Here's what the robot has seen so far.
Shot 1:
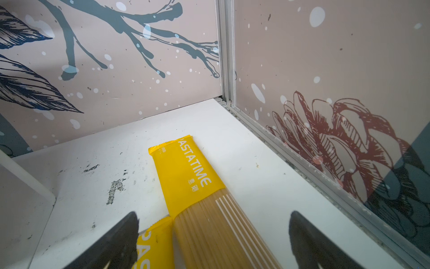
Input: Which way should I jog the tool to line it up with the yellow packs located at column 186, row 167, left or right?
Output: Left.
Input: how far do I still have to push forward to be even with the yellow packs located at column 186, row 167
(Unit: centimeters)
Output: ~13.6 cm.
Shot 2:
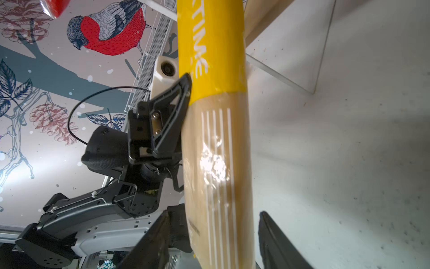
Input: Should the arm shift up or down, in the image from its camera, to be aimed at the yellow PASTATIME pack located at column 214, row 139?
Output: Up.
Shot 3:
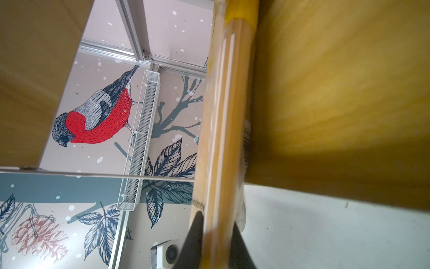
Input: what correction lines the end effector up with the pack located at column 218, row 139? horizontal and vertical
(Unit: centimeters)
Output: 0.3 cm right, 5.3 cm up.
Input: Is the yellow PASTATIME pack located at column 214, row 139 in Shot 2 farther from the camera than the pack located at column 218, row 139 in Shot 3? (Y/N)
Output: Y.
